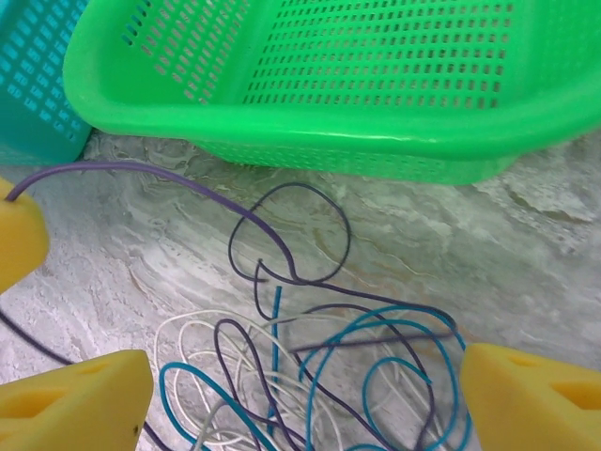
If you covered the half of the photo that does show the part of the green basket near <409, 89>, which half would stay visible, left or right? Answer: left
Which way does the green basket near <409, 89> travel if it's shoved inward, toward the photo's middle, right or left? Answer: left
